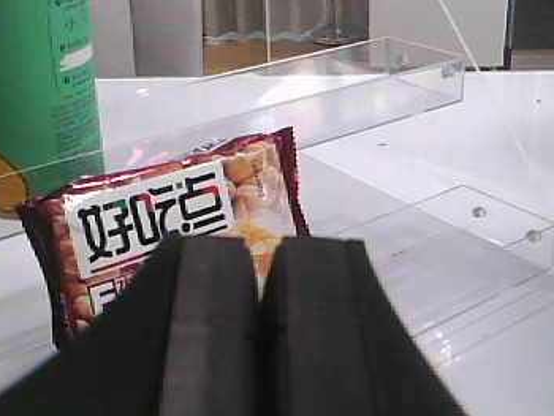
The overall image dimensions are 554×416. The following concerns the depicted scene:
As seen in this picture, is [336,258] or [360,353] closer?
[360,353]

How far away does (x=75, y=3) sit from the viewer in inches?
13.82

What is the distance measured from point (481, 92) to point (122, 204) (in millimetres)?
584

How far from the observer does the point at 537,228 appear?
0.56 m

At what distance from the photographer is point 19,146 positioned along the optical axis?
1.186ft

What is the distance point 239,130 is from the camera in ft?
1.39

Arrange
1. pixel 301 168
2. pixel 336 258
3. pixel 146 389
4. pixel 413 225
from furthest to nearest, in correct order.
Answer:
pixel 301 168 > pixel 413 225 > pixel 336 258 > pixel 146 389

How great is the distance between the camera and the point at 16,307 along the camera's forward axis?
498 millimetres

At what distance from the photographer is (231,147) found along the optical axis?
0.39 metres

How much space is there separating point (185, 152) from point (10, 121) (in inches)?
3.45

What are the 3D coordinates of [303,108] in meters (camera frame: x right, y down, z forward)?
(0.016, -0.059, 0.459)

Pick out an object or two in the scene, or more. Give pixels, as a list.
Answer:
- red snack bag (176,223)

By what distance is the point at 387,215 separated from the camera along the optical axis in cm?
58.5

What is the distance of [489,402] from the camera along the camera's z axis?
15.95 inches

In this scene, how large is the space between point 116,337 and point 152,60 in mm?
1591

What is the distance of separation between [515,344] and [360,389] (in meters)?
0.39

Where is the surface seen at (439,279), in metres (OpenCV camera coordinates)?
(0.104, 0.045, 0.508)

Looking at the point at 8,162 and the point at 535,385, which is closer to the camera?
the point at 8,162
